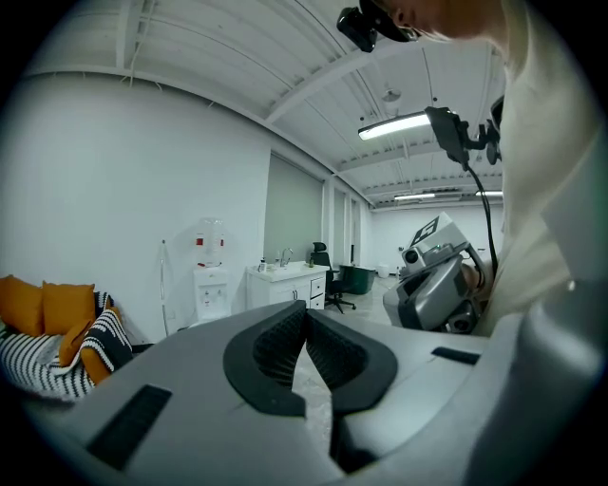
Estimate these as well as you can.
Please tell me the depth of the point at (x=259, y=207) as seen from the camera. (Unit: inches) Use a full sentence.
The camera is separated from the point at (x=259, y=207) by 71.3 in.
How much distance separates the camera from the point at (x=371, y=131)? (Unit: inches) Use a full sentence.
The range from the camera to the point at (x=371, y=131) is 60.2 in.
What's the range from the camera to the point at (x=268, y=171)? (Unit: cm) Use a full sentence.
The distance from the camera to the point at (x=268, y=171) is 190.0 cm.
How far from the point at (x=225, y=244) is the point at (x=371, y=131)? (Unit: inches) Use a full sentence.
The straight-line distance between the point at (x=371, y=131) and the point at (x=225, y=244) is 90.6 in.
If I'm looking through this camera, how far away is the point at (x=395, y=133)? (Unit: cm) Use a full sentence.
The point at (x=395, y=133) lies at roughly 186.6 cm from the camera.
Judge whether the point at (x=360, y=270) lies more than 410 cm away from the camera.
No.
